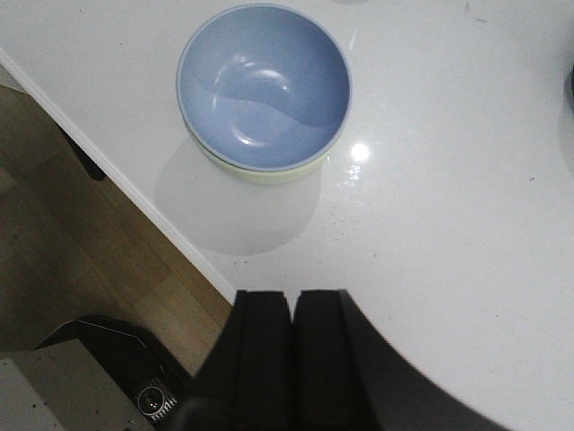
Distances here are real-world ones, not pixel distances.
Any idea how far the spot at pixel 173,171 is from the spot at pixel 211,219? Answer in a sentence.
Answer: The straight-line distance between the spot at pixel 173,171 and the spot at pixel 211,219 is 57 mm.
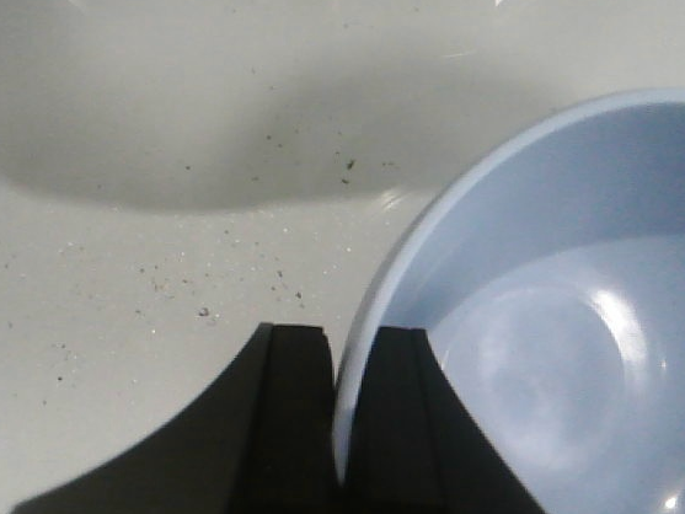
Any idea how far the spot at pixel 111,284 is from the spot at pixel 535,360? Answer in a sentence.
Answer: The straight-line distance between the spot at pixel 111,284 and the spot at pixel 535,360 is 119 mm.
